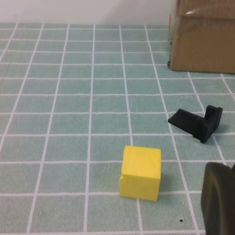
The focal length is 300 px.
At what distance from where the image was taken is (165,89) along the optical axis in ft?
1.365

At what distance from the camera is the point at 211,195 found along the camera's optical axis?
10.3 cm

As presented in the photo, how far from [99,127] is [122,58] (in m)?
0.170

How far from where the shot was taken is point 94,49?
50.2 cm

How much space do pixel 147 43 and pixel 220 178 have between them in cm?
45.2

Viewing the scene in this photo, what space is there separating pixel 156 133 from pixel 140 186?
0.320 ft

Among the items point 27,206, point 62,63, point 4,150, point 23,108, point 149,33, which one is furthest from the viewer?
point 149,33

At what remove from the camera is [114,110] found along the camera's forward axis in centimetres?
37.8

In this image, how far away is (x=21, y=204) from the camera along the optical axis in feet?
0.893

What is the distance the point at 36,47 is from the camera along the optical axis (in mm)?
504

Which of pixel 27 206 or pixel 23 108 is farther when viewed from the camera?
pixel 23 108

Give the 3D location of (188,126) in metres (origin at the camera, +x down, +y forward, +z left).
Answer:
(0.010, 0.346, -0.082)

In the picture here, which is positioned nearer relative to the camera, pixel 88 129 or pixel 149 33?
pixel 88 129

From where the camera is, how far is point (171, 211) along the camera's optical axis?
0.268 m

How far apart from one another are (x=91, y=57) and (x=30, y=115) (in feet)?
0.530

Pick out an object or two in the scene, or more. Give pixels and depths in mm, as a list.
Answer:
- yellow block (141,172): 258 mm

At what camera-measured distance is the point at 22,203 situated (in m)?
0.273

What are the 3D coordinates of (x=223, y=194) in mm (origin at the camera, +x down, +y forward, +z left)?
(22, 85, -30)
